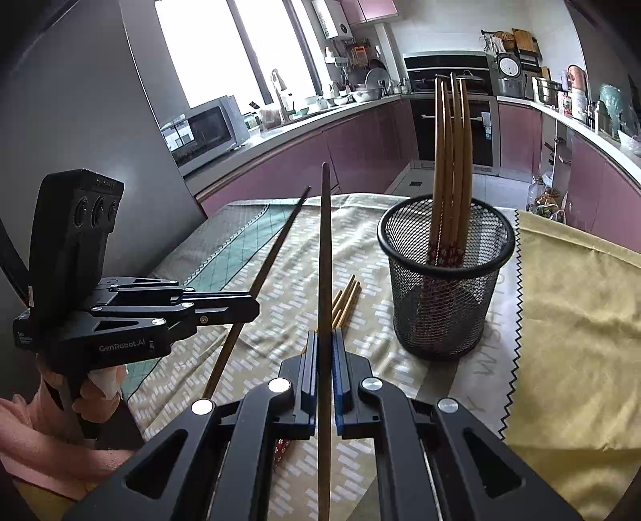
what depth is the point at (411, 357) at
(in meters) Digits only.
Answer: 0.180
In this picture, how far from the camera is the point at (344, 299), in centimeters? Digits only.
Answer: 24.4
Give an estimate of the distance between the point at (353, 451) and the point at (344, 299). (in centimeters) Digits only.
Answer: 14.4
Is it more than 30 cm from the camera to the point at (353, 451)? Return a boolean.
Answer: False
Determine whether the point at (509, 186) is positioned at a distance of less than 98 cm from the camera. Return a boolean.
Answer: False
